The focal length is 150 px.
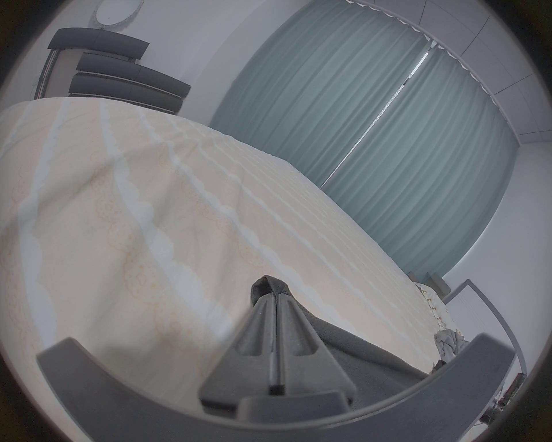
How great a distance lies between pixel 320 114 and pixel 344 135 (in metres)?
0.297

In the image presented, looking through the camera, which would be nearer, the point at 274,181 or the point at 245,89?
the point at 274,181

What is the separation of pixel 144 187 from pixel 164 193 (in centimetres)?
1.7

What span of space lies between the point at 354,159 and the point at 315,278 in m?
1.356

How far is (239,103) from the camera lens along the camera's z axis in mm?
1431

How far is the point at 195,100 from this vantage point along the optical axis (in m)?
1.278

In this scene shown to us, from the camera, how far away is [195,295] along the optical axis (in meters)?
0.067

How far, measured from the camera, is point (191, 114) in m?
1.382

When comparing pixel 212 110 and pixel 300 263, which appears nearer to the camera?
pixel 300 263

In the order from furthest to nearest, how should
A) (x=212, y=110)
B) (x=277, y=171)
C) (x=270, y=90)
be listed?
(x=212, y=110) → (x=270, y=90) → (x=277, y=171)

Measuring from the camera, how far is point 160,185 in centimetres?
10.4

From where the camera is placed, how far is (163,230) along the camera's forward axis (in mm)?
81

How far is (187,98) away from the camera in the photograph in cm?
119.9

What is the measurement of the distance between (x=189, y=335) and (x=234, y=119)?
195.9 cm

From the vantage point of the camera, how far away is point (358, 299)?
168 millimetres

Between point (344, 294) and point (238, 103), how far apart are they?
2.009 metres

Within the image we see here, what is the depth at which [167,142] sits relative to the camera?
0.541ft

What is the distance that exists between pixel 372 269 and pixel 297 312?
1.158 feet

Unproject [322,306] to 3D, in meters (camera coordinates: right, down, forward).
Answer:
(0.043, 0.078, 0.121)

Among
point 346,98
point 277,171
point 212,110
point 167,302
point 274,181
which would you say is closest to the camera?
point 167,302

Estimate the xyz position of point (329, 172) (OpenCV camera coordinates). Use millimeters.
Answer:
(501, -443, 1275)

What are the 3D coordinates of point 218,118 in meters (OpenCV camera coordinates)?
(-0.703, -1.281, 1.576)

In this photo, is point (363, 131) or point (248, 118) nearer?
point (363, 131)
